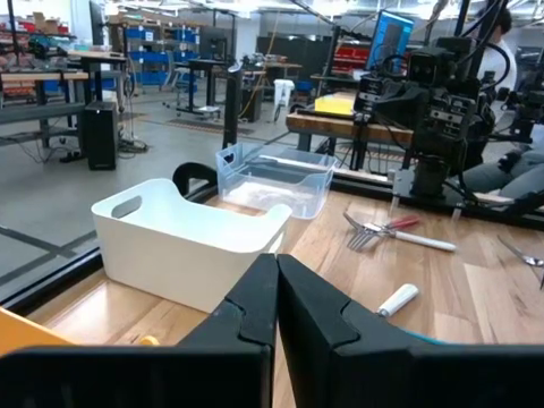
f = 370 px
Which vertical edge of the picture, left or right, is furthest from the white handle at pixel (407, 292)?
Answer: left
Would the white handle at pixel (407, 292) have to move leftward in the picture to reach its centre?
Answer: yes
